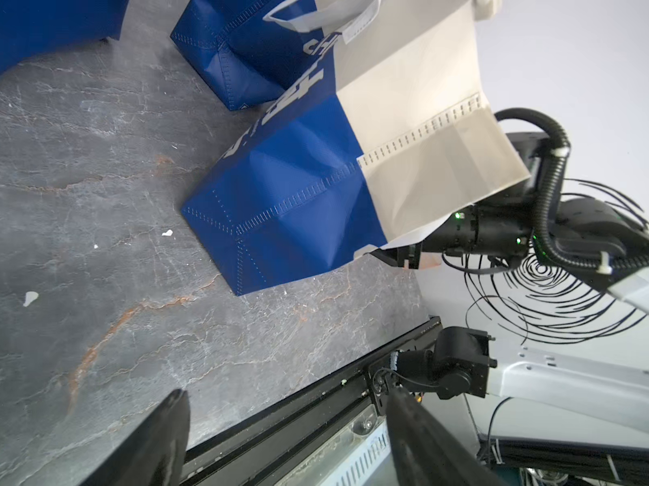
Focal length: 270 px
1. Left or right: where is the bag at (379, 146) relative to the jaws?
Right for the bag at (379, 146).
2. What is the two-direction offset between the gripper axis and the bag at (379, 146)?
Go 6.4 centimeters to the right and 6.1 centimeters up.
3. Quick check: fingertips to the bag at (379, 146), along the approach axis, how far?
I'd say 13.4 centimeters.
